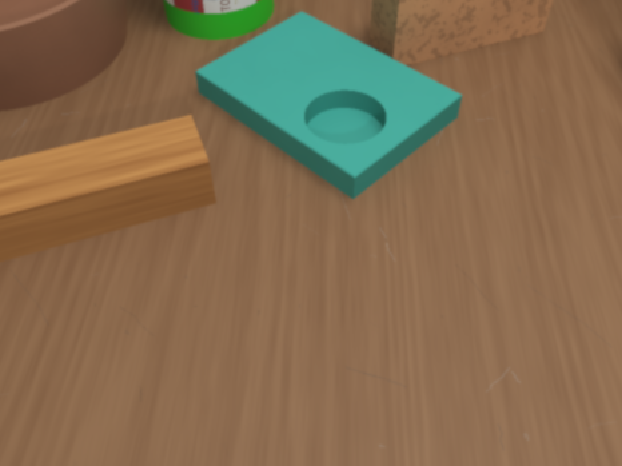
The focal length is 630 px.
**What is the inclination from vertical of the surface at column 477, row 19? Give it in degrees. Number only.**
0

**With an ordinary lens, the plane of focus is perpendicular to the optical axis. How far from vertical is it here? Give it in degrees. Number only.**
50

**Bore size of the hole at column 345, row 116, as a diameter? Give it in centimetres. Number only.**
3.4

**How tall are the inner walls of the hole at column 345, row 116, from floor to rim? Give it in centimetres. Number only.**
1.0

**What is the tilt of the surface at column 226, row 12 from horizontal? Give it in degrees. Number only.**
89

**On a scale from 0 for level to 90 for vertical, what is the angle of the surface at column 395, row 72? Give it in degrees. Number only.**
0

